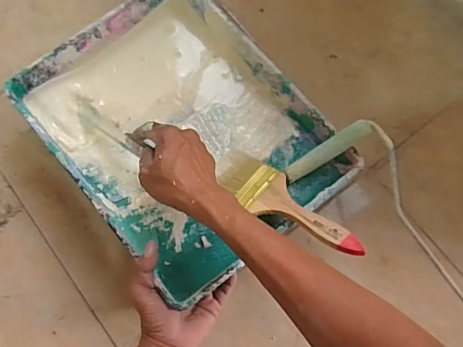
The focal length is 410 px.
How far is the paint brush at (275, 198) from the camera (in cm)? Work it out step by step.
Opposite edges: (218, 177), (364, 249)
Physical size across the line of sight ≈ 17.9 cm
Size in the image = sqrt((364 - 218)^2 + (249 - 177)^2) = 163 px
Distance from the camera = focal length * physical size / size in the image = 410 * 17.9 / 163 = 45.0 cm
